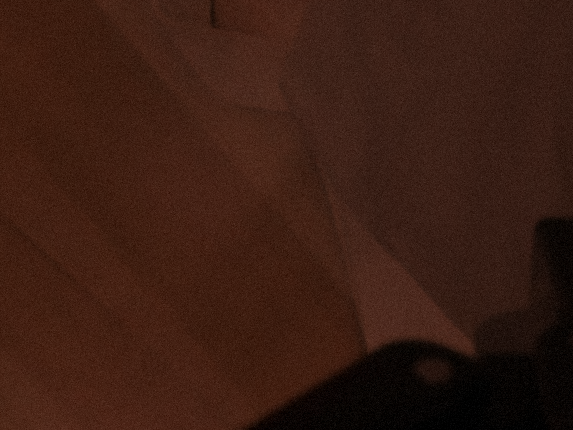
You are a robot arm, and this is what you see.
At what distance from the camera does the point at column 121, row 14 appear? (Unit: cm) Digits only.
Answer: 38.2
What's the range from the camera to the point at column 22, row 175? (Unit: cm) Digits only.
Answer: 39.5
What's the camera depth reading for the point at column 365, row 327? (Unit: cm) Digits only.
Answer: 37.6
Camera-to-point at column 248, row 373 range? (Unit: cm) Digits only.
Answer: 39.0
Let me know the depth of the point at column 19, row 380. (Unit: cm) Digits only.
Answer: 40.5
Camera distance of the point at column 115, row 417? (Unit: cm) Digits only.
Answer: 40.1
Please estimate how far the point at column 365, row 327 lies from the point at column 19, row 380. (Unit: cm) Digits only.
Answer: 12.7
